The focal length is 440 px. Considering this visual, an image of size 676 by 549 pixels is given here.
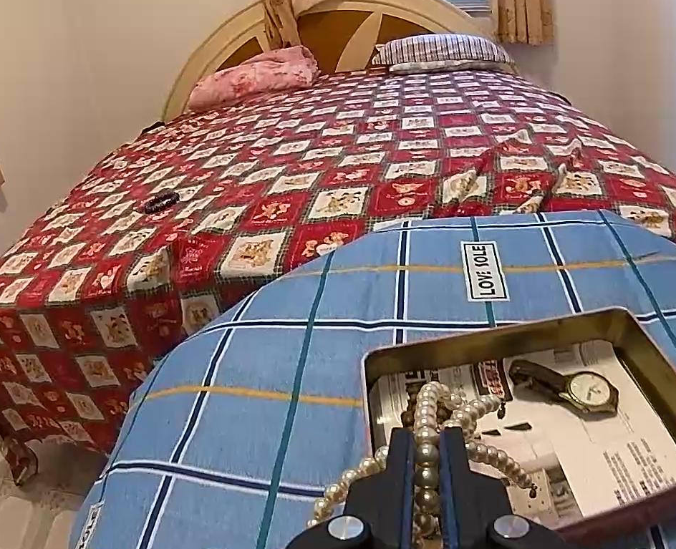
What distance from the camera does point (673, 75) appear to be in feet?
4.723

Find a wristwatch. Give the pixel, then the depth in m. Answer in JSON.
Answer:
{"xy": [585, 387], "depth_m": 0.256}

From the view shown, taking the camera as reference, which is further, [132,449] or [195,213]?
[195,213]

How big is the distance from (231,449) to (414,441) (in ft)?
0.695

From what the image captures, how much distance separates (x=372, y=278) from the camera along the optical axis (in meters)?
0.415

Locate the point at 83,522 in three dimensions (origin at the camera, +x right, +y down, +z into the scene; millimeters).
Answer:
(-202, 172, 251)

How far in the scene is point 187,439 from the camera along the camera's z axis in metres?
0.293

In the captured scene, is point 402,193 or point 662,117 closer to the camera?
point 402,193

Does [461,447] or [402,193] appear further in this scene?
[402,193]

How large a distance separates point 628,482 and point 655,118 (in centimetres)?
223.3

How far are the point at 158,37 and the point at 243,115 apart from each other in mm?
1203

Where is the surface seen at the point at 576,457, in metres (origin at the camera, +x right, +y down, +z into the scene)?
(0.144, 0.112, 0.225)

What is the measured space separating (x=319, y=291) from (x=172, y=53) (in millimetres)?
2360

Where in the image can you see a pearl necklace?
[428,405]

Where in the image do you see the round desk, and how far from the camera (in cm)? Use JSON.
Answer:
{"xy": [245, 426], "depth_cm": 29.6}

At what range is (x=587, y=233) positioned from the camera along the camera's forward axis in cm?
41.4

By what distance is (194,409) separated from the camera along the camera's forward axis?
317 mm

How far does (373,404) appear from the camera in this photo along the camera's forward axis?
0.955 ft

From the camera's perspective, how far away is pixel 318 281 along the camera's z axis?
0.429 metres

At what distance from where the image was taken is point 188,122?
173.3cm
